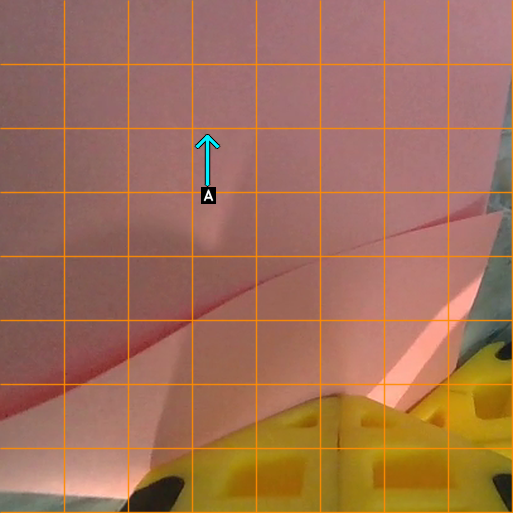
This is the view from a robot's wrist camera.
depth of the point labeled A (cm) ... 6
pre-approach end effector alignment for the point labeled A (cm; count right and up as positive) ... [-1, 6]
